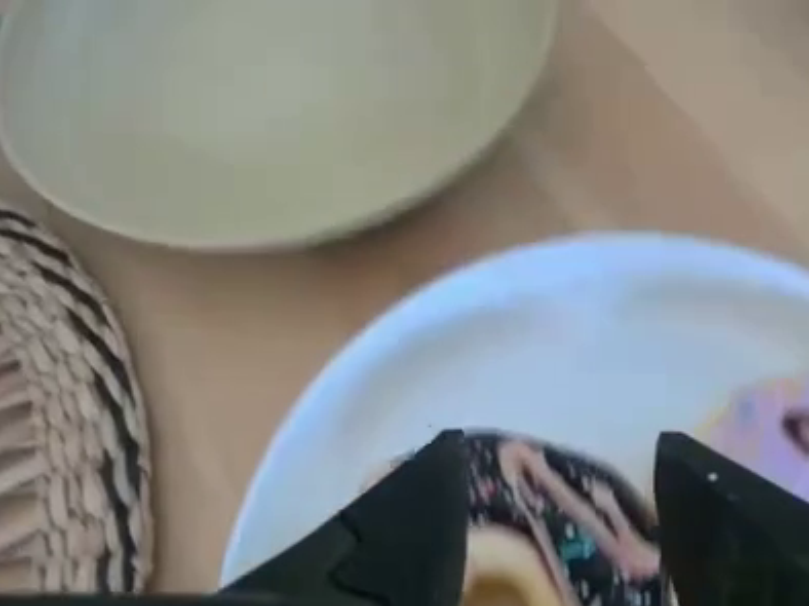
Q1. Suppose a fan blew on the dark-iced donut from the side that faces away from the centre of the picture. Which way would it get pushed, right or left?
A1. left

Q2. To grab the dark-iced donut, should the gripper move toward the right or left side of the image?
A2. right

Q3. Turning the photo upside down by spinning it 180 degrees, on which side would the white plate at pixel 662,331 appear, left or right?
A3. left

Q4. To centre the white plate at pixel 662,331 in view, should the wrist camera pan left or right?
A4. right

